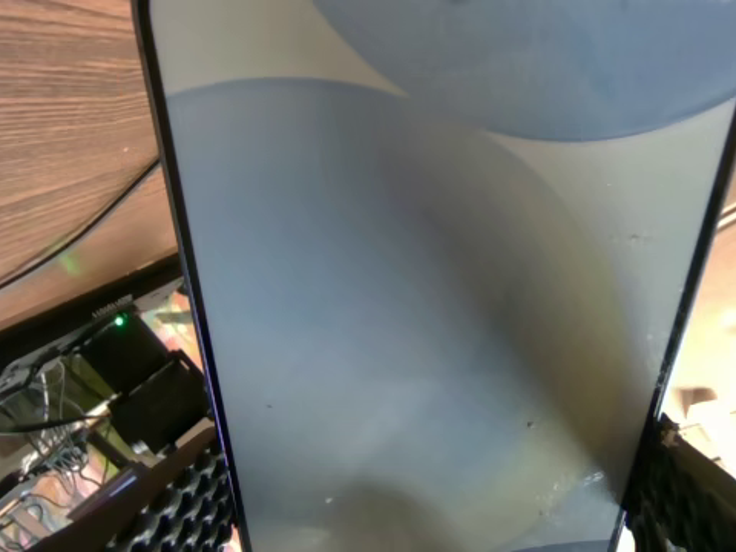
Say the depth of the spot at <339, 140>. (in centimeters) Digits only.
6.5
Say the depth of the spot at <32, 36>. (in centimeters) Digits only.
20.1
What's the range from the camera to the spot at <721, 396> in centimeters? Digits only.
81.3
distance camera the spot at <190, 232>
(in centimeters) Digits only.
7.3
